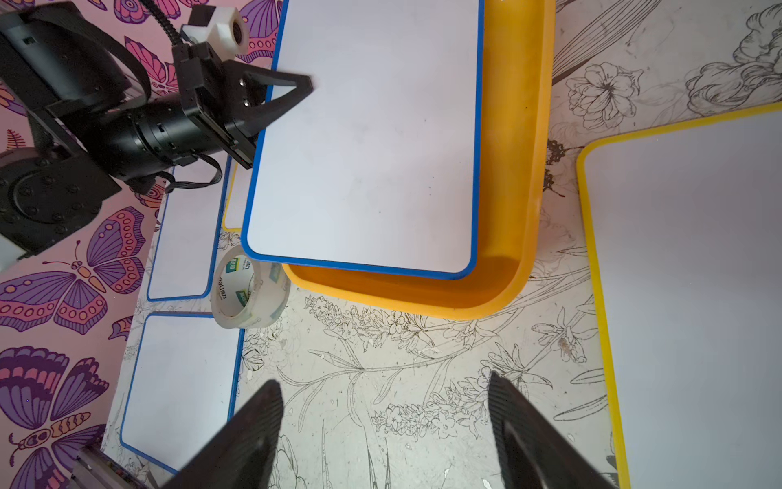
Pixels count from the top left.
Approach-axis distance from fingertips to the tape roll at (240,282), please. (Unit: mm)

About 275 millimetres.

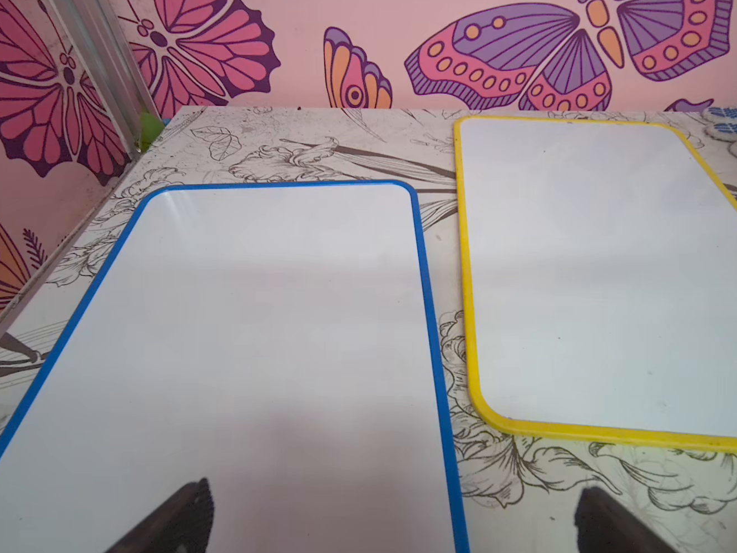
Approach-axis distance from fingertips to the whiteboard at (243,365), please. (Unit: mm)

About 102 millimetres.

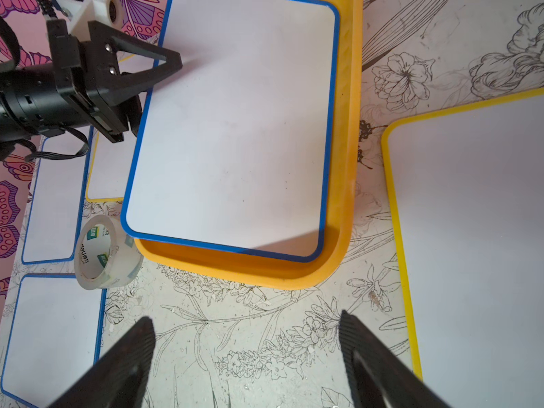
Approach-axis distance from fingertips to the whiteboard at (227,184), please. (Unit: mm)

About 141 millimetres.

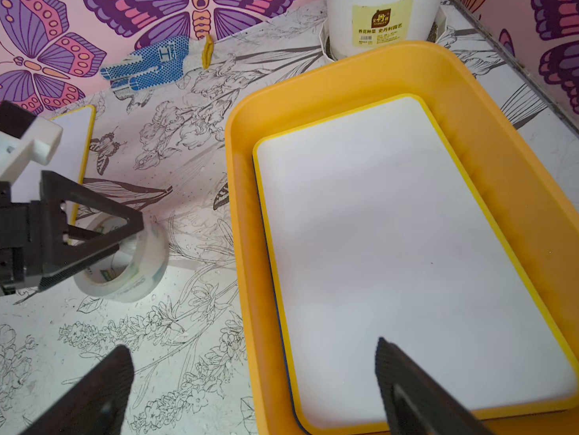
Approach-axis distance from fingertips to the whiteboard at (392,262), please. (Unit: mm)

About 159 millimetres.

